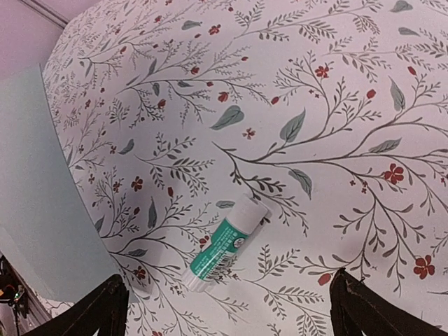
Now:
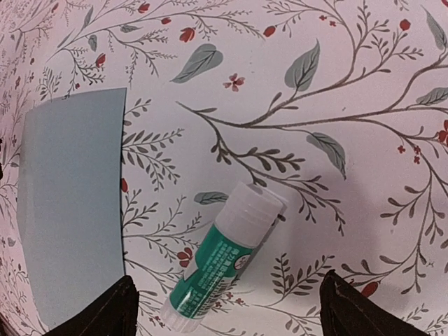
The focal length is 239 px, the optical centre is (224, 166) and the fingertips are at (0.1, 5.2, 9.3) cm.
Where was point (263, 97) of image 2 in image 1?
[265, 144]
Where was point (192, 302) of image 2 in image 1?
[204, 267]
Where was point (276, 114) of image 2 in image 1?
[271, 156]
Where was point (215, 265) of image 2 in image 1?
[222, 242]
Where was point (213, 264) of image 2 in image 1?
[220, 241]
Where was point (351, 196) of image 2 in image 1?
[314, 211]
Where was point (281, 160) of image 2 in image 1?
[271, 184]
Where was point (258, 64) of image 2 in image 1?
[265, 123]
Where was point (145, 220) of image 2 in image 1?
[182, 216]
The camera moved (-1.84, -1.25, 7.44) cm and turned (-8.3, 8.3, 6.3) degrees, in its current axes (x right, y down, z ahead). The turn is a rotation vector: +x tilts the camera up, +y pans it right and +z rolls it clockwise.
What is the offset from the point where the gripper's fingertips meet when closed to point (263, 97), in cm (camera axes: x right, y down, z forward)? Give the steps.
Same point in image 1: (265, 144)
Lens distortion: small
Without the rotation = (265, 144) rotated by (8.3, -8.3, -6.3) degrees = (226, 106)
Parallax in x = 226 - 263 = -37 px
Pixels from centre = 226 - 224 = 2 px
Depth = (focal length × move right - pixels from centre × move ahead) / parallax = (239 × (-1.84) - 2 × 7.44) / (-37) = (-439.76 - 14.88) / (-37) = -454.64 / (-37) = 12.3 cm
Right of the camera ≈ 2.1 cm
Down from the camera ≈ -3.7 cm
Offset = (right, down, depth) - fingertips = (2.1, -3.7, 12.3) - (0.1, 5.2, 9.3) = (2.0, -8.9, 3.0) cm
If I closed now, would that point be between the fingertips? no
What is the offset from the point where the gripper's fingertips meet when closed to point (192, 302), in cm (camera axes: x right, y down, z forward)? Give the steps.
Same point in image 1: (204, 267)
Lens distortion: too large to triangulate
Depth by eye ≈ 10.2 cm
Right of the camera ≈ -1.6 cm
Down from the camera ≈ 6.6 cm
Offset = (right, down, depth) - fingertips = (-1.6, 6.6, 10.2) - (0.1, 5.2, 9.3) = (-1.7, 1.4, 0.9) cm
If I closed now, would that point be between the fingertips? maybe
